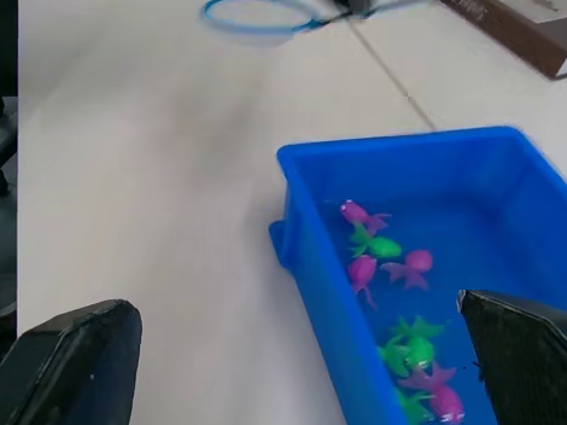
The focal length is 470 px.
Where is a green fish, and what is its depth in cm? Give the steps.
Location: (381, 246)
Endpoints: (350, 239), (394, 242)
Size in the image = √((394 - 350)² + (242 - 239)²) = 44 px
Actual size ≈ 3.2 cm
Distance from the camera = focal length × actual size / size in the image = 470 × 3.2 / 44 = 34.2 cm
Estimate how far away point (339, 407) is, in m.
0.277
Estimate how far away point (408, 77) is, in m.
0.533
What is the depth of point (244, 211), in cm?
36.7
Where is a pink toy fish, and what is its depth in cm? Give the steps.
Location: (419, 261)
Endpoints: (380, 267), (427, 270)
Size in the image = √((427 - 380)² + (270 - 267)²) = 47 px
Actual size ≈ 3.3 cm
Distance from the camera = focal length × actual size / size in the image = 470 × 3.3 / 47 = 33.0 cm
